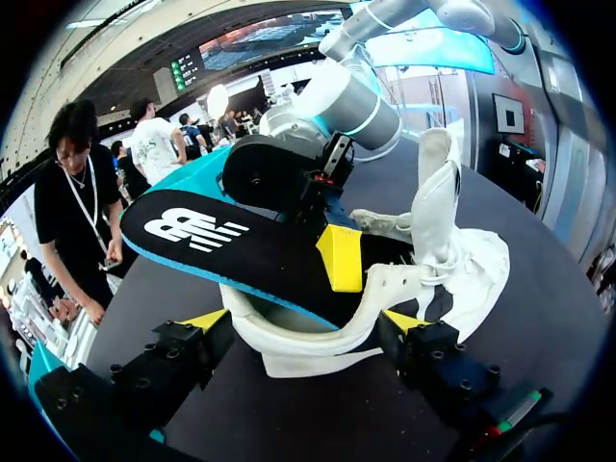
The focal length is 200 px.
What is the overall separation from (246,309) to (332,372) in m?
0.10

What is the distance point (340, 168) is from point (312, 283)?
10.1cm

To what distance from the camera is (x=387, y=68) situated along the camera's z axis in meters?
2.81

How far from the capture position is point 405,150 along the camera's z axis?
56.8 cm

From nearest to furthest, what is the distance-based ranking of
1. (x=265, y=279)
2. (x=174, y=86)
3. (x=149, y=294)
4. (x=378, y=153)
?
1. (x=265, y=279)
2. (x=149, y=294)
3. (x=378, y=153)
4. (x=174, y=86)

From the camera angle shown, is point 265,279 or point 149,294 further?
point 149,294

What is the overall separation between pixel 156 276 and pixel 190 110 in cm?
650.6

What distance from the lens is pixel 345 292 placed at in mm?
115

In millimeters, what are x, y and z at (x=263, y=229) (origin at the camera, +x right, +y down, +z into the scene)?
(-27, -4, 127)

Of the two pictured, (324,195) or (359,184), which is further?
(359,184)

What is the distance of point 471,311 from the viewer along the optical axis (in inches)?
4.72

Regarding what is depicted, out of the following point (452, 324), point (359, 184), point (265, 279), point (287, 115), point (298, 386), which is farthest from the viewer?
point (359, 184)

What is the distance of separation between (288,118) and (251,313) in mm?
239

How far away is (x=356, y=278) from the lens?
0.384ft

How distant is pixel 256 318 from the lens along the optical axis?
4.78 inches

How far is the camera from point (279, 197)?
0.617 feet

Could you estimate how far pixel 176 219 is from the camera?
104 mm

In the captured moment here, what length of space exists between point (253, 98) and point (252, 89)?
0.33m

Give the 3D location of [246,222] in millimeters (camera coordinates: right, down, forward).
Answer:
(-38, -8, 126)

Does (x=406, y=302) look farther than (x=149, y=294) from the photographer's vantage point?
No

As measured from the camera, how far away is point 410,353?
69 millimetres

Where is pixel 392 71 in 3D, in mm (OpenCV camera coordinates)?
(1702, -3244, 2780)

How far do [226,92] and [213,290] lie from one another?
604.0cm
